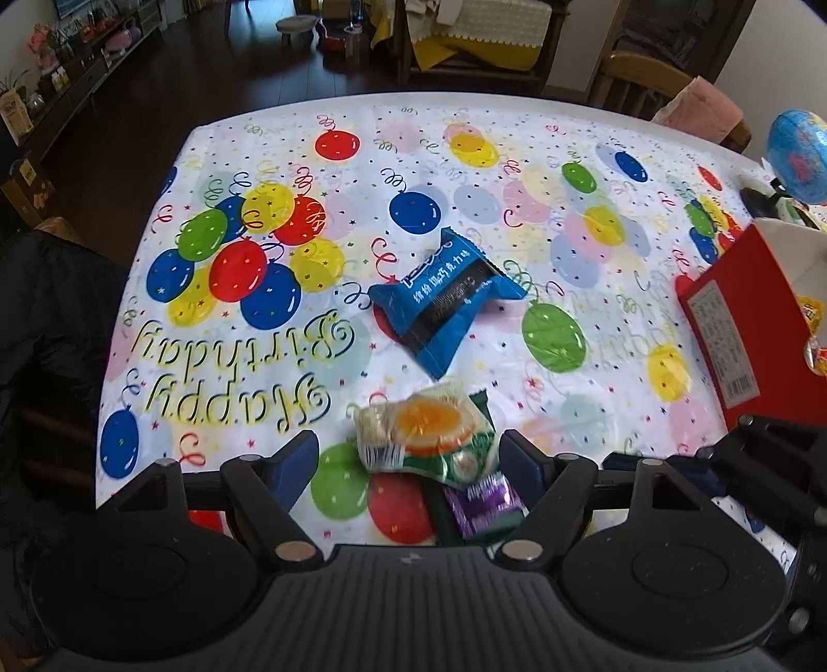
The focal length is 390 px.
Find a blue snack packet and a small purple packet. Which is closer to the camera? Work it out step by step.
Blue snack packet: pixel (446, 297), depth ≈ 21.3 cm
Small purple packet: pixel (483, 504), depth ≈ 18.1 cm
Comparison: 18.1 < 21.3
Closer: small purple packet
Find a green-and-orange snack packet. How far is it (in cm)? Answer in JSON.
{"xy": [426, 429], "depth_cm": 17.3}
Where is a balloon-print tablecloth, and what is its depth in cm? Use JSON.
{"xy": [465, 154], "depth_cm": 32.3}
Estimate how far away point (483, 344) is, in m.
0.240
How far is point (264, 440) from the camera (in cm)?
20.4
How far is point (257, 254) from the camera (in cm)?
25.7
